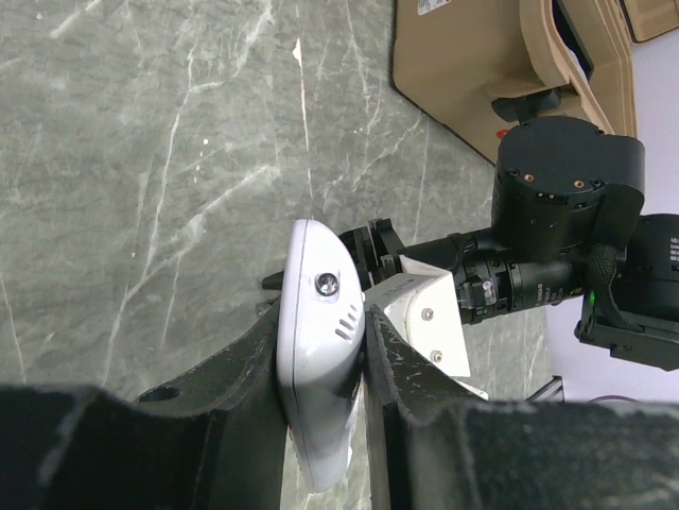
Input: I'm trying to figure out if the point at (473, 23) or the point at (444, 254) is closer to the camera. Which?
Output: The point at (444, 254)
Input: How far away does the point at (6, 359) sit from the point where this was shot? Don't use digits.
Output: Twenty-two centimetres
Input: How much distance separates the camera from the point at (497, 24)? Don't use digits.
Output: Forty-one centimetres
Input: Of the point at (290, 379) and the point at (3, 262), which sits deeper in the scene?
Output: The point at (3, 262)
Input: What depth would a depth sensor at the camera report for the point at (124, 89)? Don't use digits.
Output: Twenty-eight centimetres
